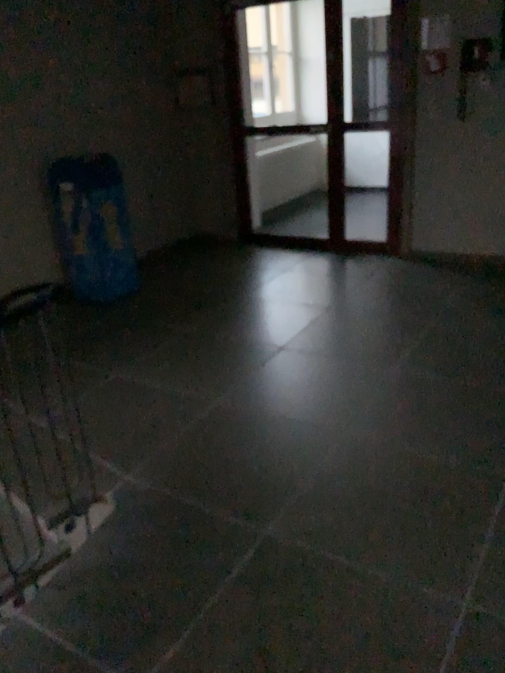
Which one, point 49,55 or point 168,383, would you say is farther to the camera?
point 49,55

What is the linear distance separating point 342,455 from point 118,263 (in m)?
2.59

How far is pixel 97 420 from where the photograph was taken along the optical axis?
9.33ft

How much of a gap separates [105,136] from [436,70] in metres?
2.69

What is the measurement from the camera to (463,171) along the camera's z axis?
4398mm

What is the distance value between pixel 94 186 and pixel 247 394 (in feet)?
6.93

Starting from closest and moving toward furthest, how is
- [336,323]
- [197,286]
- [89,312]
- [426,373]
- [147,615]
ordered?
1. [147,615]
2. [426,373]
3. [336,323]
4. [89,312]
5. [197,286]

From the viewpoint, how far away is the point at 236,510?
2160 millimetres

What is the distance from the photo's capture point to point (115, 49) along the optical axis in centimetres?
483

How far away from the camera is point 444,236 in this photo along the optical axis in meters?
4.66

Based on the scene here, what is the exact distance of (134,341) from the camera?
369cm

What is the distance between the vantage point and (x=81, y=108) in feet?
14.9

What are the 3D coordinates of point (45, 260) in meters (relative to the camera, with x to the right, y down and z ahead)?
(-1.60, -0.53, 4.42)

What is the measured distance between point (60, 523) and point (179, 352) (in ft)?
4.81

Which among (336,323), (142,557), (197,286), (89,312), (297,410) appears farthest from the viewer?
(197,286)

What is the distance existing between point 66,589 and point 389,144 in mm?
4079

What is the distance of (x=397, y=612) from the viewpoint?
168 centimetres

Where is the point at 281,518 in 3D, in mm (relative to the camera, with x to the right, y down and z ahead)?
(111, 696, 2100)

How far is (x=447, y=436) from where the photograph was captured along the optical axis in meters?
2.47

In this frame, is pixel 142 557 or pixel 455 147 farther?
pixel 455 147

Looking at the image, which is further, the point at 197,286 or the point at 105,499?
the point at 197,286

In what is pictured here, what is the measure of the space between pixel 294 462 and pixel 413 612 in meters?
0.82

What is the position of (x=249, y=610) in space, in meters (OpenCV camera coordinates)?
(0.00, 0.86, 1.74)
